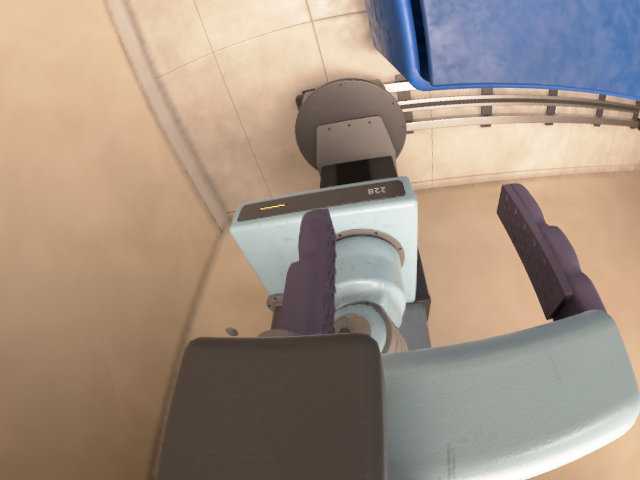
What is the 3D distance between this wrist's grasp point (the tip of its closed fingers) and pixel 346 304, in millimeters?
319

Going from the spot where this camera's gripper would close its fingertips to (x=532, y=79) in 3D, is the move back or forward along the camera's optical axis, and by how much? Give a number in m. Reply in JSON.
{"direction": "forward", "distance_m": 0.320}

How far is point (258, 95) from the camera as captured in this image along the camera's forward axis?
3.820 ft

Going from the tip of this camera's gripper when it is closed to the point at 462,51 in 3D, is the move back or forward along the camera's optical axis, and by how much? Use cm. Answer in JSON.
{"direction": "forward", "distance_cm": 31.4}

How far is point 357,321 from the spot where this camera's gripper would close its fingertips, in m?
0.277

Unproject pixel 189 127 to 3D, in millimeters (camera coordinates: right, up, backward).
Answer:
(-669, 577, -1276)

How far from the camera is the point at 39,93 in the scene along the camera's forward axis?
1.621 feet

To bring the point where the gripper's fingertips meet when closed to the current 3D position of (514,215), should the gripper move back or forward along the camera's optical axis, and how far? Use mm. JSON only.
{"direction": "back", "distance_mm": 27}

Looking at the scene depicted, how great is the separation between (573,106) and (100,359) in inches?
93.38

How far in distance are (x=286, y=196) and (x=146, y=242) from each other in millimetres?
841

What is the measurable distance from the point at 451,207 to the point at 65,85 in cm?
175.6

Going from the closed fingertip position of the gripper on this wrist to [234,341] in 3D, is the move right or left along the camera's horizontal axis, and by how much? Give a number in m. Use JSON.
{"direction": "left", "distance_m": 0.019}

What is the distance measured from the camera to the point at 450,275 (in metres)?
1.074

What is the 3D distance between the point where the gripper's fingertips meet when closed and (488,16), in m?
0.595

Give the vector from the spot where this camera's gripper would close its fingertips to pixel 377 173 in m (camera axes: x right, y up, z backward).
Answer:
(0.204, 0.235, -0.887)

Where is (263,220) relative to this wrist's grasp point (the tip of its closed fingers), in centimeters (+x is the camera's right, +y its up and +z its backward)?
(-10.0, 2.5, -35.1)

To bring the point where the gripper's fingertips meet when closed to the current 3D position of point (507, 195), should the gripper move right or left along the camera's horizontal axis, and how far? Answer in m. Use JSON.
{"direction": "right", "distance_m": 0.069}

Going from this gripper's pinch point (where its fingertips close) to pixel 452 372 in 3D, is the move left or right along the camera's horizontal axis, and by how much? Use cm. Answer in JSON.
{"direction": "right", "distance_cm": 2.0}

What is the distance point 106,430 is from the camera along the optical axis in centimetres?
60.9

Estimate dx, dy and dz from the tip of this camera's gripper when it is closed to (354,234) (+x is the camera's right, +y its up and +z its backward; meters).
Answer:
(0.051, 0.001, -0.351)
